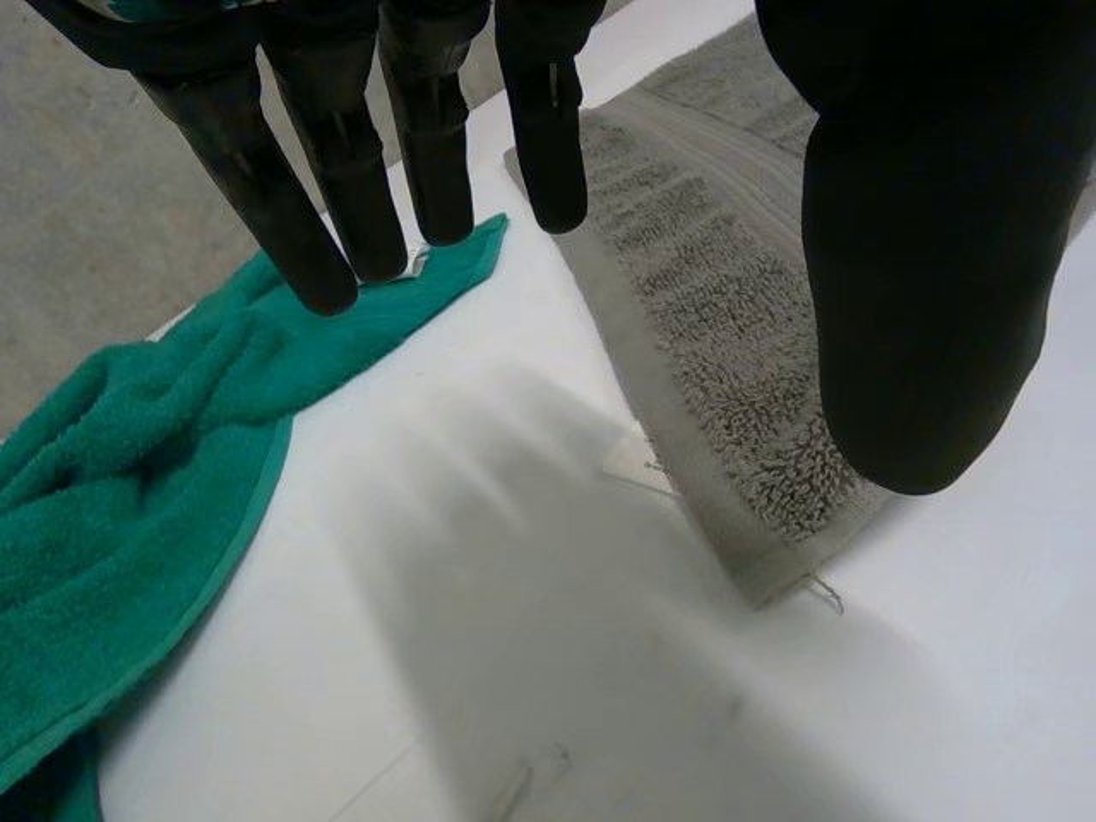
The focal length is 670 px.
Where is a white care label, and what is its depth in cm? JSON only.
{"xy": [634, 461], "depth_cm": 22.1}
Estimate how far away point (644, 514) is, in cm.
20.4
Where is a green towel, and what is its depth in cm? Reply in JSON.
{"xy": [139, 480], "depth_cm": 30.9}
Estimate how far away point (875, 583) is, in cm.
16.3
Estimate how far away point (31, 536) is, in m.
0.284
